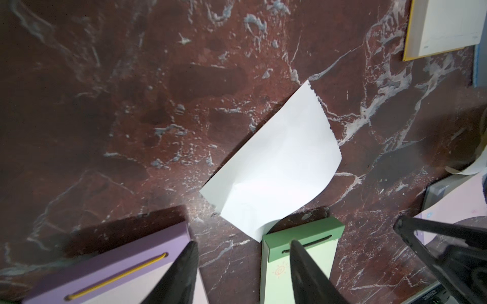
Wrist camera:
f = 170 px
To grasp the green binding strip at <317, 232>, the jaws have to slide right.
In this image, the depth of the green binding strip at <317, 232> is roughly 0.18 m.
